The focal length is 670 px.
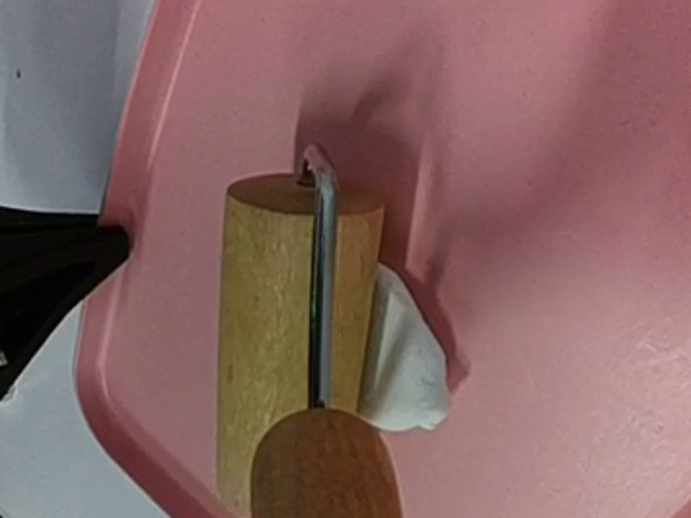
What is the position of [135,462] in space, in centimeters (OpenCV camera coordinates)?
(-9.6, 9.0, 28.3)

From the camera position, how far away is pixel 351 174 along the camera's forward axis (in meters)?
0.188

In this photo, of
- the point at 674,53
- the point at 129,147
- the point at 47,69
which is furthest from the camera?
the point at 47,69

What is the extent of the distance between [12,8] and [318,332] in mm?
219

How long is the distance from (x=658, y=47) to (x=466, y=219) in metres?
0.066

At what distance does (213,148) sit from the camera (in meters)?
0.214

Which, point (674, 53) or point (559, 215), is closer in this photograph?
point (674, 53)

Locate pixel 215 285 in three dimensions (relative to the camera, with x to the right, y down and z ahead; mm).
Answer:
(-45, 9, 230)

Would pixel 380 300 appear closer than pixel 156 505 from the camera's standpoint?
Yes

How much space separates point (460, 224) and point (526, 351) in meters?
0.038

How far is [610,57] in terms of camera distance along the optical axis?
5.57 inches

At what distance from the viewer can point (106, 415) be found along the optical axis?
287mm

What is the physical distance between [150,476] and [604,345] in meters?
0.208

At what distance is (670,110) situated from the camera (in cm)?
13.7

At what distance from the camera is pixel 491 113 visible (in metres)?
0.161

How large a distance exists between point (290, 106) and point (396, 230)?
0.048m

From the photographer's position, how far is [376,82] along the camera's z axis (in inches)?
6.94

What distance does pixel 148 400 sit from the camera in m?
0.271

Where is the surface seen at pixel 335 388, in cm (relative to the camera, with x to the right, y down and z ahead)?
(-0.3, 3.3, 16.9)

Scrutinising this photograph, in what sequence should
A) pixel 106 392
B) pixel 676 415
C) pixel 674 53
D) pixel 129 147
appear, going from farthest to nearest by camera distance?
pixel 106 392 > pixel 129 147 > pixel 676 415 > pixel 674 53

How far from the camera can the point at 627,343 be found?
15.7cm

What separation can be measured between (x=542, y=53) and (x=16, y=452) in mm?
379

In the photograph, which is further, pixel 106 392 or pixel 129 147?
pixel 106 392
